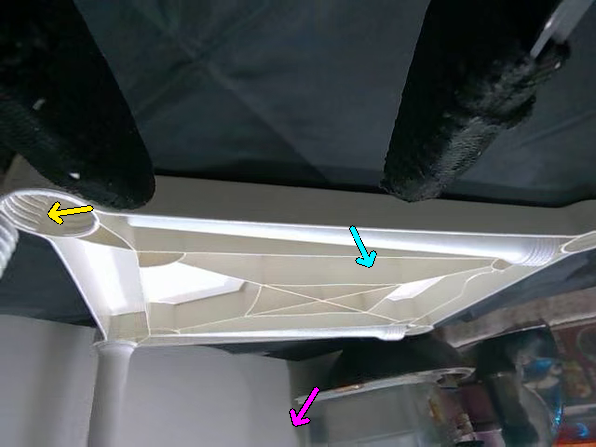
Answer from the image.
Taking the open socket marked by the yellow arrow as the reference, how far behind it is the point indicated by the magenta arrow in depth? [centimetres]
62
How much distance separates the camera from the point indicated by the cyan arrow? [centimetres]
36
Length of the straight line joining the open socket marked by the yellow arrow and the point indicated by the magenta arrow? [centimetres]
77
